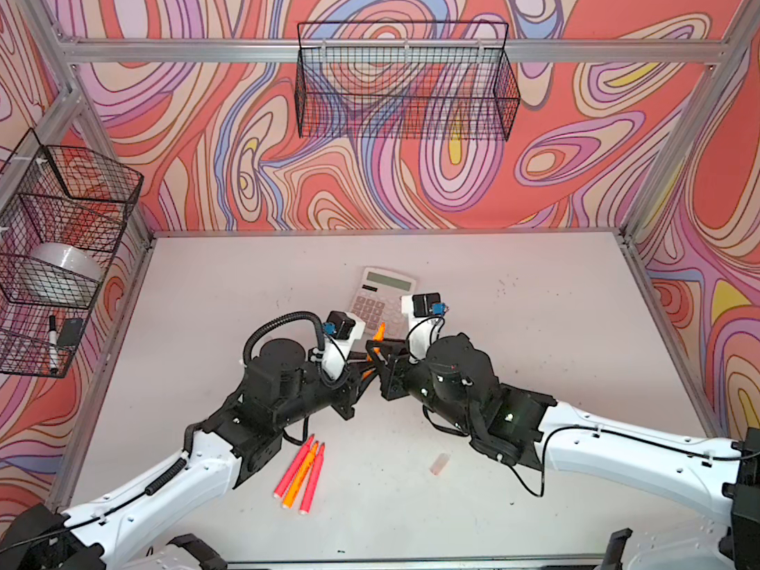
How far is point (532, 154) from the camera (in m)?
1.139
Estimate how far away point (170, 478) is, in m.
0.508
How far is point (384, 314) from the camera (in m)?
1.064
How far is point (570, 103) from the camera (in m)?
1.042
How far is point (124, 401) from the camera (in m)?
0.960
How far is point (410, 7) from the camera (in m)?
0.906
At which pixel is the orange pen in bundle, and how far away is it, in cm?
(307, 459), 86.9 cm
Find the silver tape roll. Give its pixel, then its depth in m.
(56, 274), 0.709 m
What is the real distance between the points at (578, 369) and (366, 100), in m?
0.690
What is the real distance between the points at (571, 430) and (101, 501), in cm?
46.7
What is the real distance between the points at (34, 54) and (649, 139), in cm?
121.1
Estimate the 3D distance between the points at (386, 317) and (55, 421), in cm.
64.4
